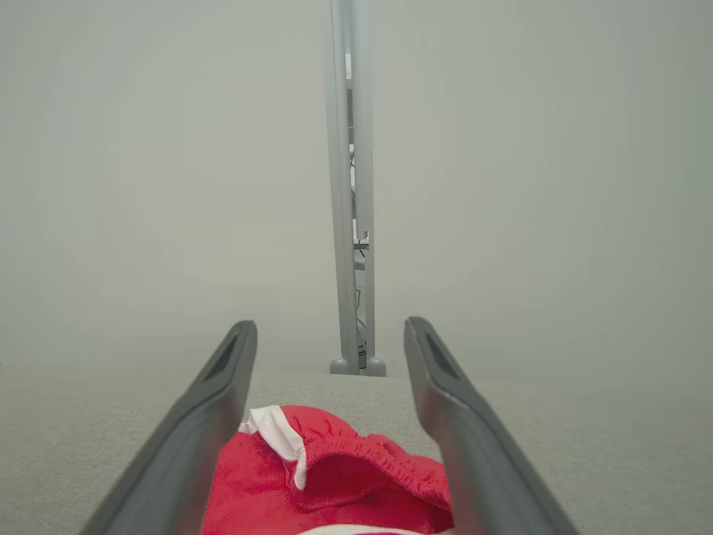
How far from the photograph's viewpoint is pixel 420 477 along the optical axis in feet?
0.721

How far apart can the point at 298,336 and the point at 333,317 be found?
0.082 metres

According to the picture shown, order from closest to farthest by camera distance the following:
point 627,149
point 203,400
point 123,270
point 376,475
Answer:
point 203,400 → point 376,475 → point 627,149 → point 123,270

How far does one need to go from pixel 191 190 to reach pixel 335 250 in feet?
0.964

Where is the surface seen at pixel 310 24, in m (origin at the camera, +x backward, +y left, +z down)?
(-0.574, 0.073, -0.391)

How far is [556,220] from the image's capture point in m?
0.614

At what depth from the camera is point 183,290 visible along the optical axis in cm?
72.0

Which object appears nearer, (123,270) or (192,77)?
(192,77)

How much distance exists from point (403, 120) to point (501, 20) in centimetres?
19.5

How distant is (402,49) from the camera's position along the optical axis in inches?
22.68

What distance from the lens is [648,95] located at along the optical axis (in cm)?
54.9

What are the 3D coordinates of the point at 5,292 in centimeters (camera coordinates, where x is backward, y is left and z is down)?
(-74.8, 80.1, 5.7)

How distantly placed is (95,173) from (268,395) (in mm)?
583

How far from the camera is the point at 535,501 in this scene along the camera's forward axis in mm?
58

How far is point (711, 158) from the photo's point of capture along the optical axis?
558 mm

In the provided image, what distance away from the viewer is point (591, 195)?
59.7 centimetres

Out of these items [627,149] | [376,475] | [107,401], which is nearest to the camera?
[376,475]

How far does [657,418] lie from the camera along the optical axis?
0.362 meters

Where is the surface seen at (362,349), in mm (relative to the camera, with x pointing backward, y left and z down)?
(-731, -12, 164)

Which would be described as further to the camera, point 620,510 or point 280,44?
point 280,44

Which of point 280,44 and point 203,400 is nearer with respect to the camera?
point 203,400

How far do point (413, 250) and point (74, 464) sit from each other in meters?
0.543

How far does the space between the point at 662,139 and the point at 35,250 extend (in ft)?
3.808
